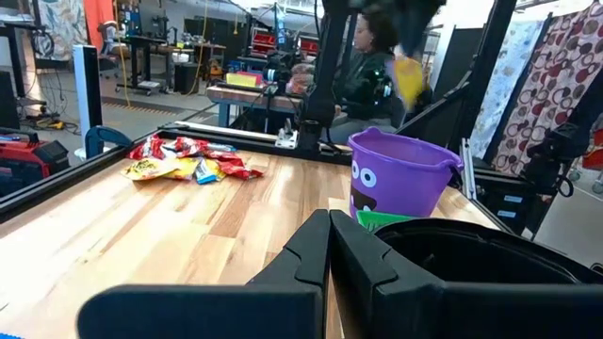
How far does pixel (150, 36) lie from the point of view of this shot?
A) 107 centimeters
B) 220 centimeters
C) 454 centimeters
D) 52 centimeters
C
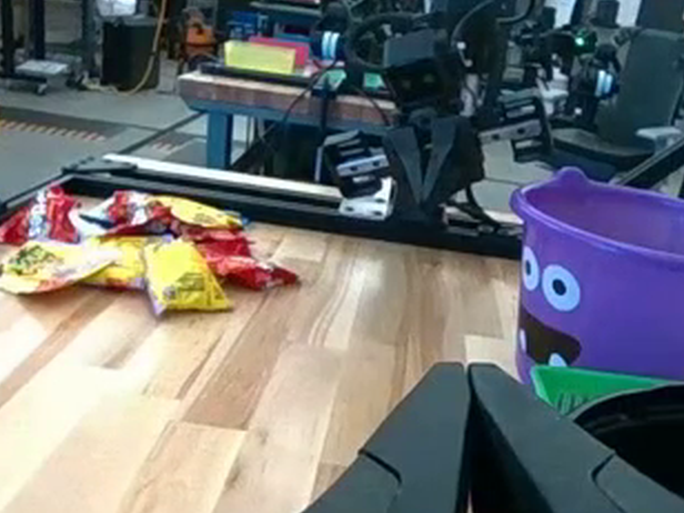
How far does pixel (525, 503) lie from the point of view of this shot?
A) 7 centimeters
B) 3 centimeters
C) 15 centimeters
A
